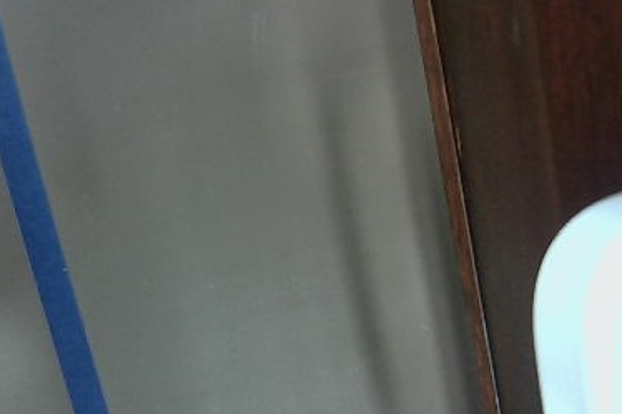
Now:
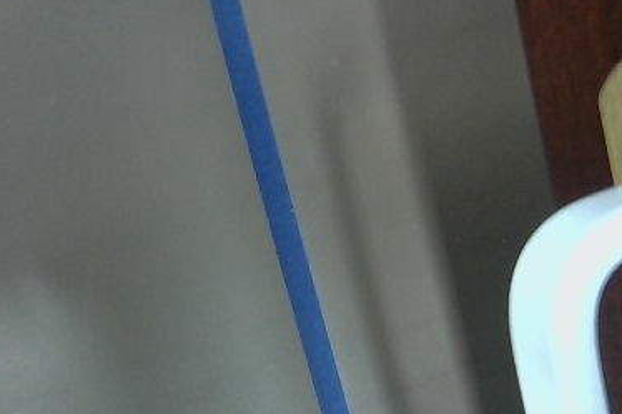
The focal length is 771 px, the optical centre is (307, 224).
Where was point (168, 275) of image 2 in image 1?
out of view
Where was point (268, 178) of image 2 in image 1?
[36, 235]
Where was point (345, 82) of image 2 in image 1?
[129, 130]
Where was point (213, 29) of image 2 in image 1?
out of view
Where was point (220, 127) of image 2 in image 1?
out of view
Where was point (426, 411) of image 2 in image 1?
out of view
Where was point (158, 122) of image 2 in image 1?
out of view
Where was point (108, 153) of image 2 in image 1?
out of view
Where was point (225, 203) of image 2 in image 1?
out of view
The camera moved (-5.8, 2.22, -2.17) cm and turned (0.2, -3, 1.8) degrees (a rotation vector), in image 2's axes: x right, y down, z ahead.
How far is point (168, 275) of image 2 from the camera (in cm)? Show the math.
In image 1: out of view, so can't triangulate
Depth by eye: about 25.7 cm
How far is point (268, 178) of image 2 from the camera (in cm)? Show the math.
In image 1: (36, 235)
Lens distortion: small
Without the rotation = (36, 235) rotated by (-0.2, 3, -1.8) degrees = (81, 245)
Parallax in x = 81 - 268 = -187 px
Pixels from centre = 81 - 307 = -226 px
Depth = (focal length * move right - pixels from centre * move ahead) / parallax = (771 * (-5.8) - (-226) * (-2.17)) / (-187) = (-4471.8 - 490.42) / (-187) = -4962.22 / (-187) = 26.5 cm
